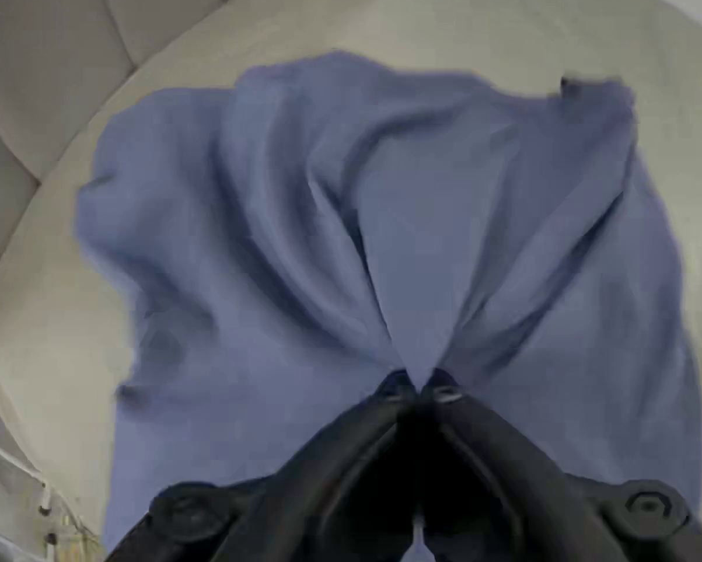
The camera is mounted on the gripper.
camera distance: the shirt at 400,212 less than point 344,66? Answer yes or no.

yes

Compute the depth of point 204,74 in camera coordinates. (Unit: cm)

Maybe 23.0 centimetres.

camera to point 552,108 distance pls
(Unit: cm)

Around 17.7 centimetres.

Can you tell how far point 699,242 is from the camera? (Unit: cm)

About 13.5 centimetres from the camera.

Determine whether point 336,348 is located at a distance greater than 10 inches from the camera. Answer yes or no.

no

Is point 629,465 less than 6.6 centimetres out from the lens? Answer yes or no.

no

